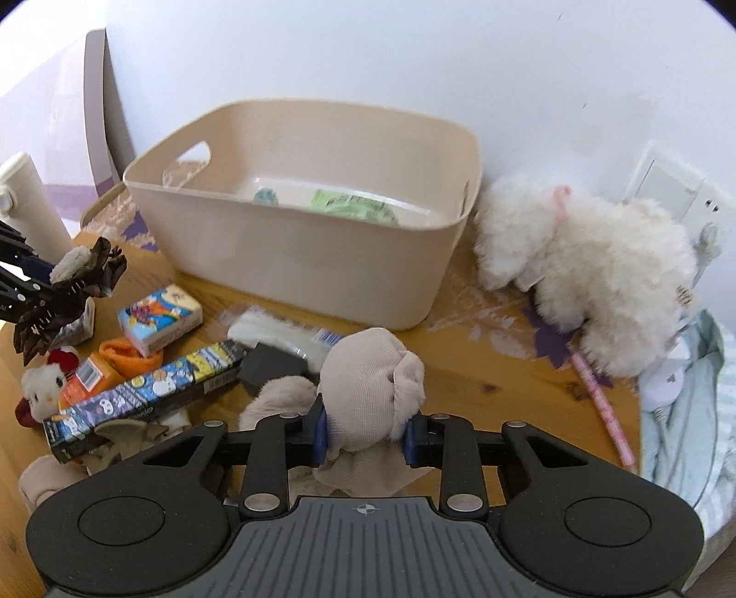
For the spot at pixel (511,175) versus the spot at pixel (181,368), closer to the camera is the spot at pixel (181,368).
The range from the camera to the spot at pixel (301,180) is three hundred ninety-three millimetres.
Of the spot at pixel (341,94) and the spot at pixel (525,408), nearest the camera position is the spot at pixel (525,408).
